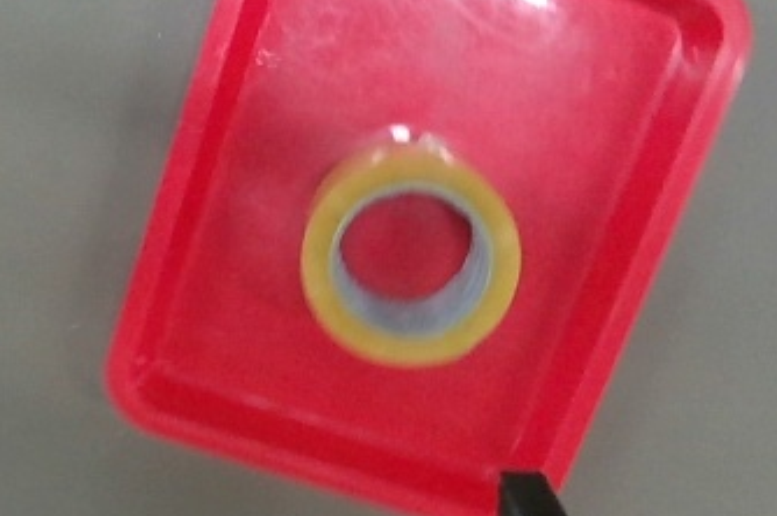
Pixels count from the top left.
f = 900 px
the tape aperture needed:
11.3 centimeters
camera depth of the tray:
48.5 centimeters
